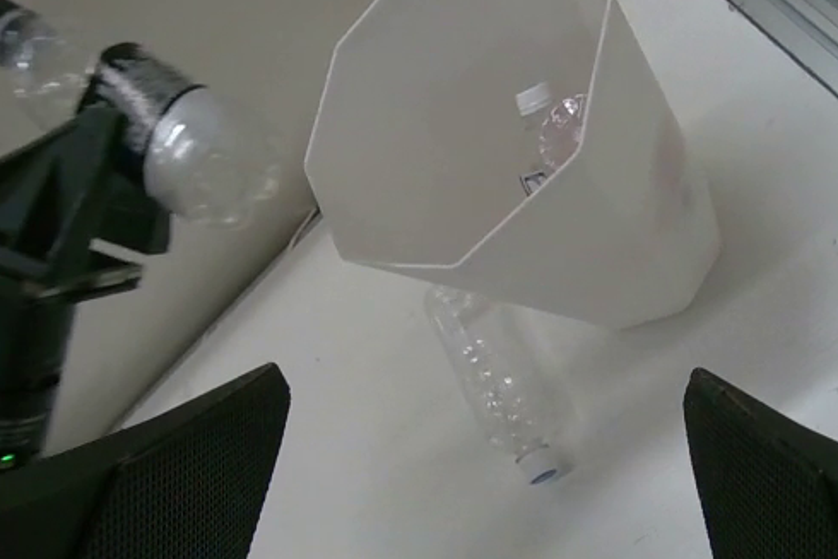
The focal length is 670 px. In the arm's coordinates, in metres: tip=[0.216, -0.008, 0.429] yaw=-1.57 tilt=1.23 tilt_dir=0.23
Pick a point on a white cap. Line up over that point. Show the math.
White cap: pixel (536, 98)
Where the gripper would land: (813, 464)
Offset right in the image ≈ -0.144 m
Offset up in the image ≈ 0.271 m
Image right, in the arm's axes = (cos(yaw), sin(yaw)) = (cos(-1.57), sin(-1.57)) = (0.001, -1.000)
Image up, in the arm's axes = (-sin(yaw), cos(yaw)) = (1.000, 0.001)
Move = offset right × image right + offset up × image up = -0.144 × (0.001, -1.000) + 0.271 × (1.000, 0.001) = (0.271, 0.144) m
New position = tip + move = (0.216, -0.008) + (0.271, 0.144) = (0.487, 0.136) m
Distance to move = √(0.271² + 0.144²) = 0.307 m
Already lined up (within 0.02 m)? 0.307 ≥ 0.02, so no
